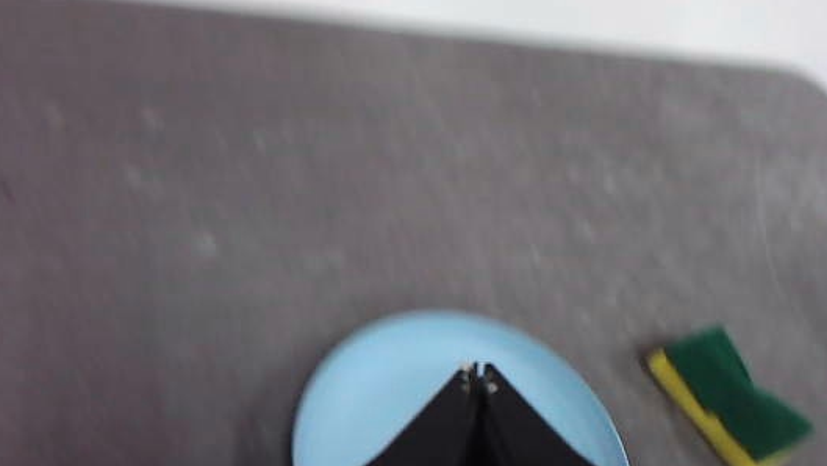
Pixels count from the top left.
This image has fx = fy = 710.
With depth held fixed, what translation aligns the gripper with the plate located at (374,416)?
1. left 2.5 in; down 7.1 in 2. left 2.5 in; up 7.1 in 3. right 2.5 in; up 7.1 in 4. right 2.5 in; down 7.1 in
1
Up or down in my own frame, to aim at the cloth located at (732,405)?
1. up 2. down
2
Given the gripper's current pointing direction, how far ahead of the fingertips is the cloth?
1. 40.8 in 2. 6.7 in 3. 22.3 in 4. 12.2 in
4
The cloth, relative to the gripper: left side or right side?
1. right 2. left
1
